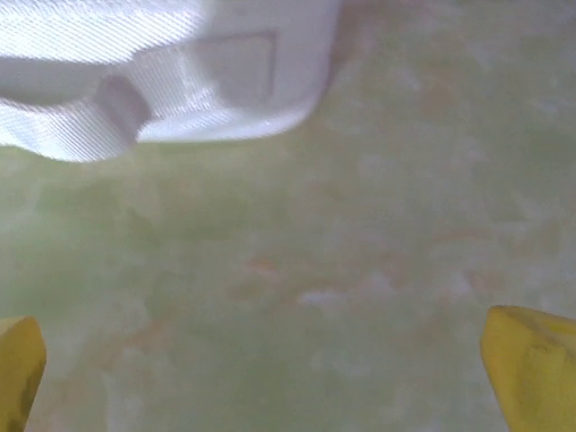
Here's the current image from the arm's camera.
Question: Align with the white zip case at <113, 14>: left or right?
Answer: left

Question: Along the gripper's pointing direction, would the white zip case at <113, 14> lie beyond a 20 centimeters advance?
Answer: No

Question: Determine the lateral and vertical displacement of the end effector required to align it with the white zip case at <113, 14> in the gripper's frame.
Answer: Left by 4.2 centimeters and up by 5.7 centimeters

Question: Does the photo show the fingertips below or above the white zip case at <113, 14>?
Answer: Below

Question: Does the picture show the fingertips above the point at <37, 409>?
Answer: Yes

